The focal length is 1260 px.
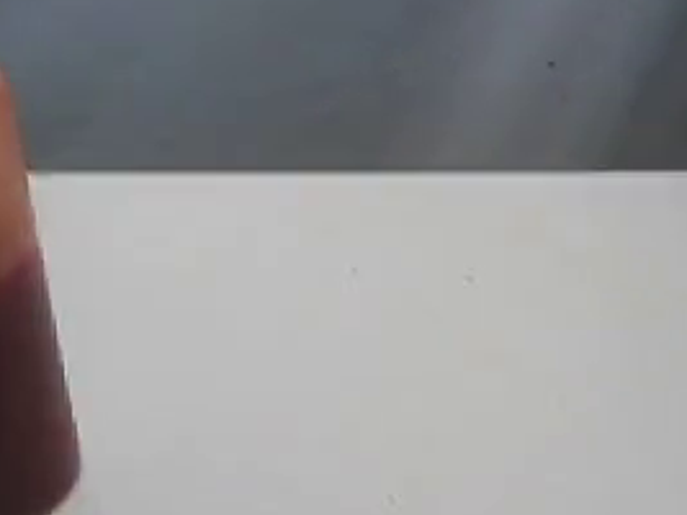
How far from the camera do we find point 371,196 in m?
0.69

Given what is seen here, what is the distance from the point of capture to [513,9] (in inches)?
46.72

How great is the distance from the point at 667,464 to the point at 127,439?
20.5cm

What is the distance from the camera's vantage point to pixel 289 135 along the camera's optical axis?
1.25 meters

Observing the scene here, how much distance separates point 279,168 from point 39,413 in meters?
0.83

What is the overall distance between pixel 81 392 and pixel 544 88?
781mm

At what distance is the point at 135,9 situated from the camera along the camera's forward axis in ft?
3.92

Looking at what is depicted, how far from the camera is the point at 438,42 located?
3.944 feet

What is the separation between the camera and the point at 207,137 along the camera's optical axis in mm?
1248

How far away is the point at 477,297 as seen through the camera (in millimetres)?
581

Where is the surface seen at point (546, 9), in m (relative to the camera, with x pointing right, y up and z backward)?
(0.190, 0.232, -1.185)

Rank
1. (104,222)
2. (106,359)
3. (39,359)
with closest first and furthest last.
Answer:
(39,359), (106,359), (104,222)

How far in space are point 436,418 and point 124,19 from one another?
0.79 m

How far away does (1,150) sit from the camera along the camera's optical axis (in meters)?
0.41

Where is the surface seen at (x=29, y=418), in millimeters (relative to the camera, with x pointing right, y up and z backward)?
(-103, -54, -438)

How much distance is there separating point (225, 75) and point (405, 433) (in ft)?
2.57

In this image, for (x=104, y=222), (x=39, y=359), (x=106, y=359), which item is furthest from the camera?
(x=104, y=222)

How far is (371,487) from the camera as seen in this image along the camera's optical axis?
456mm

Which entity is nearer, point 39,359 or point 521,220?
point 39,359

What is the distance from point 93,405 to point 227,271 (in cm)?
11.8

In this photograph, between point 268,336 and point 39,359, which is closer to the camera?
point 39,359

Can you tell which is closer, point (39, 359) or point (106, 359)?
point (39, 359)

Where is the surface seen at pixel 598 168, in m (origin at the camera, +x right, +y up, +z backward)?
(0.253, 0.089, -1.246)
